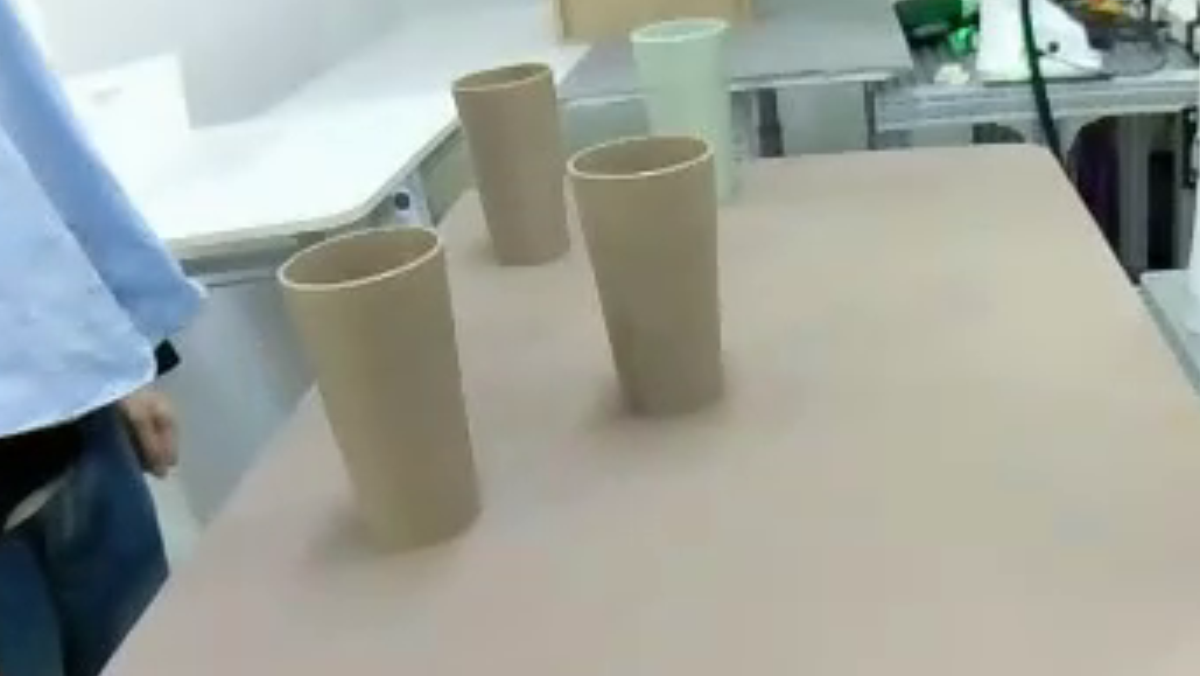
<question>Range to the end tan cup seen at (509, 103)? In m, please. Digits only.</question>
<answer>0.997</answer>
<question>Range to the pale mint-green tumbler seen at (680, 50)? In m, please. Digits only.</question>
<answer>1.105</answer>
<question>Range to the tall tan-brown matte tumbler seen at (369, 292)? In m, please. Digits only.</question>
<answer>0.609</answer>
<question>wondering how long the tall tan-brown matte tumbler seen at (369, 292) is
In m, please. Digits only.</question>
<answer>0.178</answer>
<question>The tall tan-brown matte tumbler seen at (369, 292) — how wide is it in reality? In m, please. Digits only.</question>
<answer>0.074</answer>
